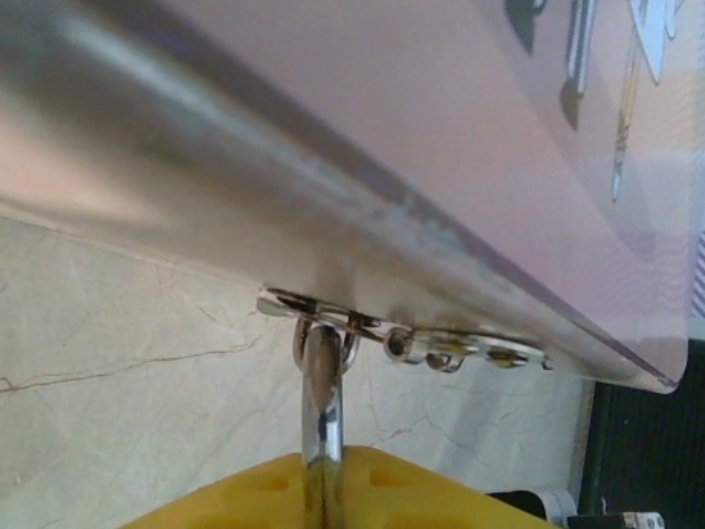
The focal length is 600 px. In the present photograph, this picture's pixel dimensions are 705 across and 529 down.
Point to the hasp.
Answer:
(401, 340)

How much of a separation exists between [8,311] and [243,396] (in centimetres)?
6.5

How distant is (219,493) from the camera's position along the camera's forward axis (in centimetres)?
7.5

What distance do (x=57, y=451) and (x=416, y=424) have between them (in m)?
0.152

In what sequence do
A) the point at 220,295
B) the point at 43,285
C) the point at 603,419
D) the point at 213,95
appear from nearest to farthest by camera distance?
the point at 213,95, the point at 43,285, the point at 220,295, the point at 603,419

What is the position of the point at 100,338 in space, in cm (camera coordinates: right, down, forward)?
(-4.9, 1.4, 11.3)

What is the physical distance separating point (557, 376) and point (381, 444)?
0.749 ft

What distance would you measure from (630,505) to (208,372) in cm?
40.6

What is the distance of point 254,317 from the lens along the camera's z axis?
0.149 metres

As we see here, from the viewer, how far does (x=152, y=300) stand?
0.123m

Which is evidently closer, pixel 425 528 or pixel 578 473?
pixel 425 528

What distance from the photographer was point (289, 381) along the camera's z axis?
16.5cm

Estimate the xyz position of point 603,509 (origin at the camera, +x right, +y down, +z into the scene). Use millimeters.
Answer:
(182, 179, 446)

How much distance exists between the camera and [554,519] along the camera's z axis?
0.619 feet

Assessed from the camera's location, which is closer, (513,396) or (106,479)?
(106,479)

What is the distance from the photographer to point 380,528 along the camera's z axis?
6.8 cm

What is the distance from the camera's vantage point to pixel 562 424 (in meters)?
0.431

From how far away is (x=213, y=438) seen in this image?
0.467 feet
